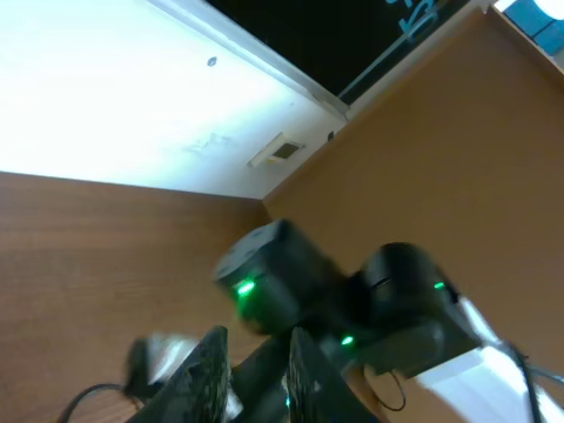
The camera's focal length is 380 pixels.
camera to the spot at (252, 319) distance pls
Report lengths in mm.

approximately 270 millimetres

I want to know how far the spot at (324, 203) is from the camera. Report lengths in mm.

approximately 1151 millimetres

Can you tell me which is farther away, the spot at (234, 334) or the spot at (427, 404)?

the spot at (427, 404)

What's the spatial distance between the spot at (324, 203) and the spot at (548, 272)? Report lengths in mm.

approximately 566 millimetres

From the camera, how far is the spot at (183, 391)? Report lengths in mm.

approximately 62 millimetres

